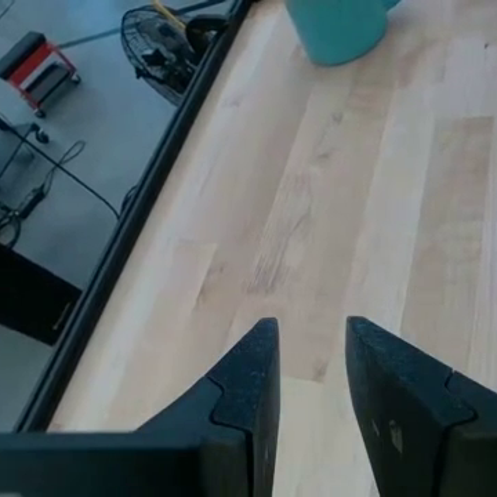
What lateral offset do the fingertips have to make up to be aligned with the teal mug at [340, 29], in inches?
right by 2.6

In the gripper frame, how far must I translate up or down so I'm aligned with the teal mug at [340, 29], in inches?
up by 4.6

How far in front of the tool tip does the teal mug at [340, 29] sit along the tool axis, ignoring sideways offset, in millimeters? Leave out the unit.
429

